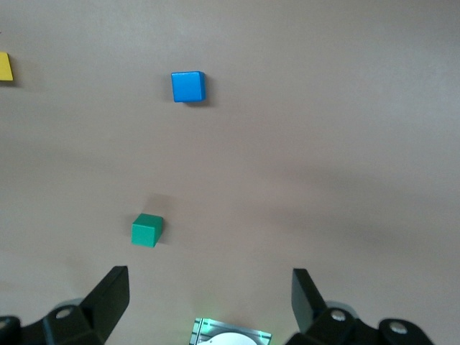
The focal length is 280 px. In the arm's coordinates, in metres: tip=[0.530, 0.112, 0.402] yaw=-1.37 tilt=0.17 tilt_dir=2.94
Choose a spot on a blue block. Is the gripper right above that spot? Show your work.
Blue block: pixel (188, 86)
Spot straight below the gripper: (237, 148)
Gap right in the image ~ -0.082 m
Gap up in the image ~ 0.118 m
Image right, in the arm's axes = (cos(yaw), sin(yaw)) = (cos(-1.37), sin(-1.37)) = (0.199, -0.980)
Image up, in the arm's axes = (-sin(yaw), cos(yaw)) = (0.980, 0.199)
Move = gap right * image right + gap up * image up = -0.082 * (0.199, -0.980) + 0.118 * (0.980, 0.199) = (0.099, 0.104) m
Goal = tip + move = (0.530, 0.112) + (0.099, 0.104) = (0.629, 0.216) m
Length of the move = sqrt(0.099**2 + 0.104**2) = 0.144 m
Lined up (within 0.02 m)? 0.144 >= 0.02, so no
